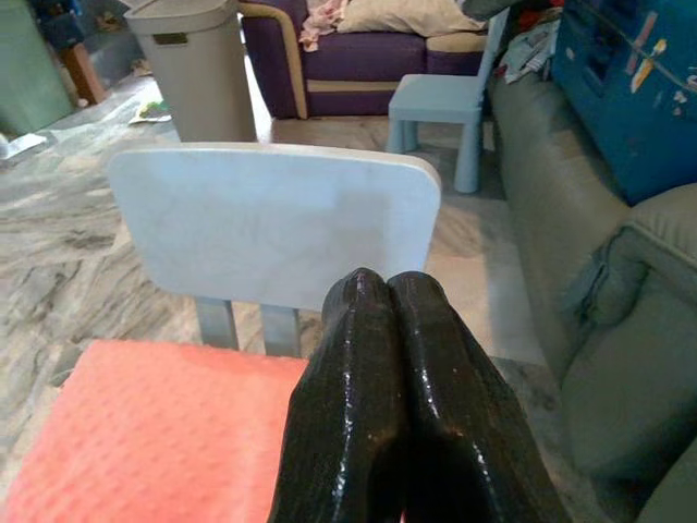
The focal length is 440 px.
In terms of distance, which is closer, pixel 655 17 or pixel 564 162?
pixel 655 17

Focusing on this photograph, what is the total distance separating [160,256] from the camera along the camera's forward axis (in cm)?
54.4

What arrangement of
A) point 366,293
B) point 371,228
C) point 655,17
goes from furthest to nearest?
point 655,17 > point 371,228 > point 366,293

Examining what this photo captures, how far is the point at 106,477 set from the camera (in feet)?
1.381

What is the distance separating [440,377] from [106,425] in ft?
1.638

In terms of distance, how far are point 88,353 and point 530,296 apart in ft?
2.616

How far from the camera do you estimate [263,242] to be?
50.3 cm

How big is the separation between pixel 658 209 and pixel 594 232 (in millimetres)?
128

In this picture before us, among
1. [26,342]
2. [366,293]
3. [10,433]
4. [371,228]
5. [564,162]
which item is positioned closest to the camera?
[366,293]

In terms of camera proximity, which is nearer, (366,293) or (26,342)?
(366,293)

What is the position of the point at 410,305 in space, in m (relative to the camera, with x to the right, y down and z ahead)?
(0.010, 0.009, 0.079)

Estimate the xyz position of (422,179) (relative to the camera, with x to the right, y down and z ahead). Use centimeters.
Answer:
(6.7, -7.5, 43.2)

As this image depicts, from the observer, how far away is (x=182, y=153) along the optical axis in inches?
18.43

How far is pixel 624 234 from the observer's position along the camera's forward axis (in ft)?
1.787

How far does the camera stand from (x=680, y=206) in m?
0.494

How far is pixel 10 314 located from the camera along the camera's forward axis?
1.203 metres

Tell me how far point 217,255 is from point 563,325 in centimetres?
57.0

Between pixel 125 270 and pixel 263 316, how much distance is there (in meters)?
0.918

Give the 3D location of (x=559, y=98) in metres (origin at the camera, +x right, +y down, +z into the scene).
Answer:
(0.437, -0.334, 0.944)

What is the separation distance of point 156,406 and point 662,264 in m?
0.562

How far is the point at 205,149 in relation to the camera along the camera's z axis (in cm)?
46.3

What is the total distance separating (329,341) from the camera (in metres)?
0.071
